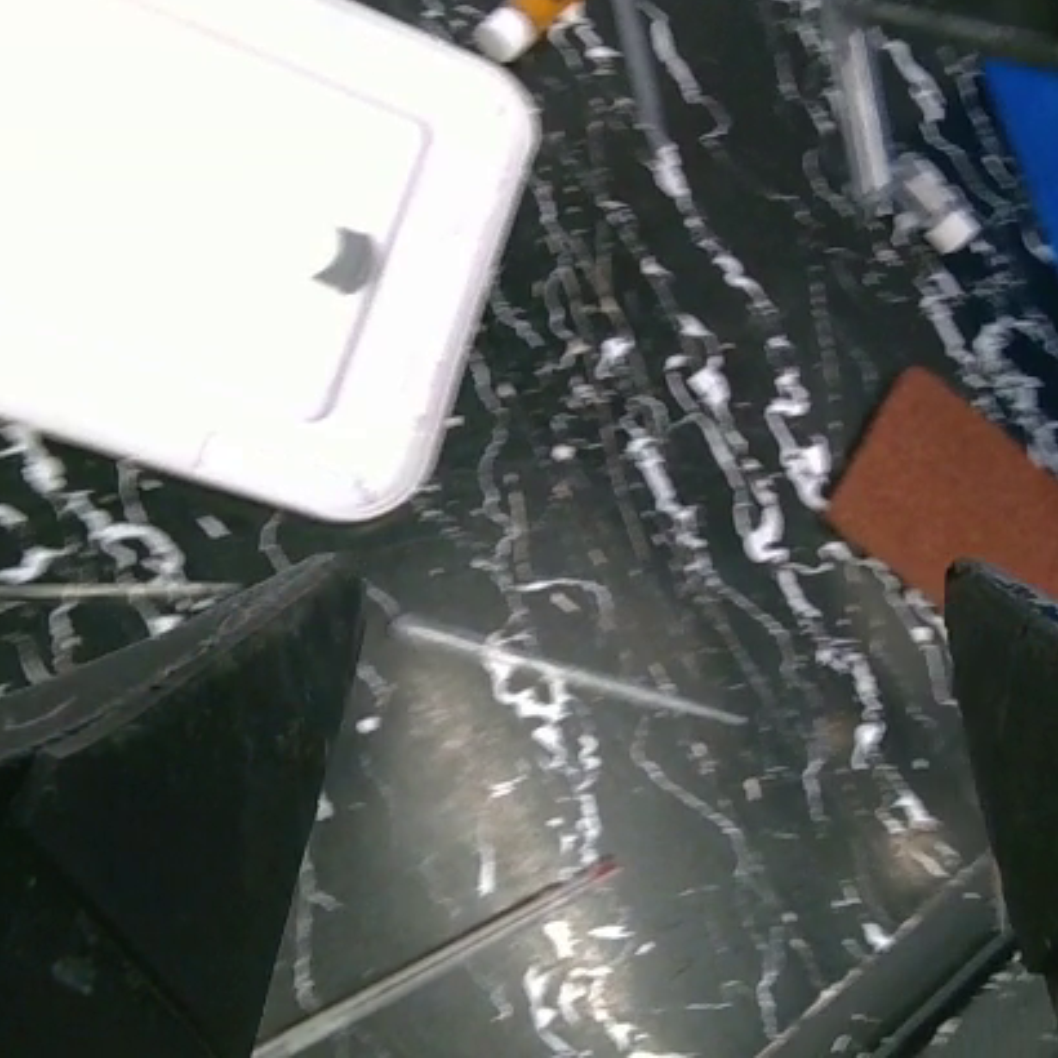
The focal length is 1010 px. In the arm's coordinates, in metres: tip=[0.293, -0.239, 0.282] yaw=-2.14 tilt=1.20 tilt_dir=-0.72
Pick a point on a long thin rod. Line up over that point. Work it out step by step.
Long thin rod: at (336, 1018)
Spot straight below the gripper: (397, 691)
Error right in the image ≈ -0.013 m
Error up in the image ≈ -0.114 m
Image right, in the arm's axes = (cos(yaw), sin(yaw)) = (cos(-2.14), sin(-2.14)) = (-0.539, -0.842)
Image up, in the arm's axes = (-sin(yaw), cos(yaw)) = (0.842, -0.539)
Move = error right × image right + error up × image up = -0.013 × (-0.539, -0.842) + (-0.114) × (0.842, -0.539) = (-0.089, 0.072) m
Goal = tip + move = (0.293, -0.239) + (-0.089, 0.072) = (0.204, -0.167) m
Distance to move = √((-0.089)² + 0.072²) = 0.114 m
Lined up to begin with (within 0.02 m)? 0.114 ≥ 0.02, so no
